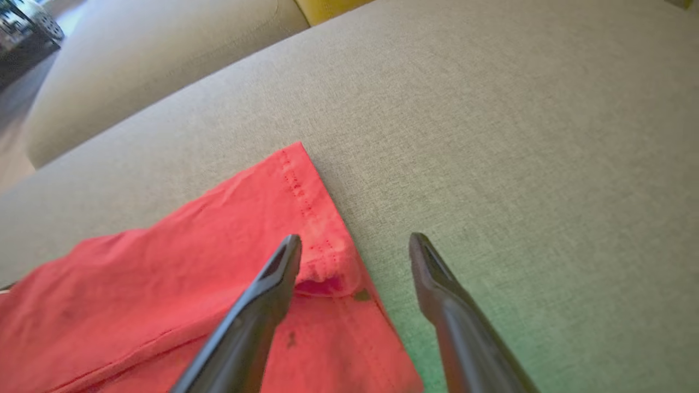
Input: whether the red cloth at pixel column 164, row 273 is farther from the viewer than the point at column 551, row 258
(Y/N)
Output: Y
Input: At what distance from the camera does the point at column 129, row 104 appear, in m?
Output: 0.433
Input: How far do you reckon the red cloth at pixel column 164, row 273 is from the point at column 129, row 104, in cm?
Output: 44.2
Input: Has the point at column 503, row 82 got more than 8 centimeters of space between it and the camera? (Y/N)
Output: Y
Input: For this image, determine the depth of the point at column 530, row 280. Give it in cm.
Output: 11.9
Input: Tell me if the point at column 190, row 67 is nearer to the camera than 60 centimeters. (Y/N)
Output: Y
